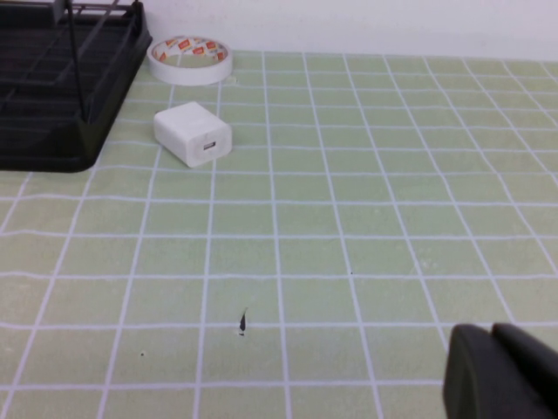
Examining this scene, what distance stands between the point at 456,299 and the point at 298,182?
158 mm

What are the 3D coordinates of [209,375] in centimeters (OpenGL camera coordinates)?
(-3.8, -8.7, -30.0)

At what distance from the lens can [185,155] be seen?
0.438m

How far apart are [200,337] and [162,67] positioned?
0.338 m

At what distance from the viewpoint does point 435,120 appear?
0.541 m

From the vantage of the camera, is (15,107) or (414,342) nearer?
(414,342)

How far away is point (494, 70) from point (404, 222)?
1.092 feet

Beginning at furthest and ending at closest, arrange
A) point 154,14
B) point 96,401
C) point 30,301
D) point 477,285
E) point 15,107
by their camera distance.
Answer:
point 154,14, point 15,107, point 477,285, point 30,301, point 96,401

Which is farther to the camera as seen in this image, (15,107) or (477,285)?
(15,107)

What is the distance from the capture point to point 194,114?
0.458 m

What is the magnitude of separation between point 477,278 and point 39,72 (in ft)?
1.420

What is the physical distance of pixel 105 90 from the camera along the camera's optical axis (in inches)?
18.83

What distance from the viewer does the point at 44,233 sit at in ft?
1.226

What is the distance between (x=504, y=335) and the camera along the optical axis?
4.24 inches

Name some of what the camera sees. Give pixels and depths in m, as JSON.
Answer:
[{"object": "white charger cube", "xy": [193, 133], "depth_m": 0.437}]

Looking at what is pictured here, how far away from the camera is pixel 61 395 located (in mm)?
284

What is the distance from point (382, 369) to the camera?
12.29 inches

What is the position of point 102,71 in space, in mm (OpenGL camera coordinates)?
(-166, 142, -506)
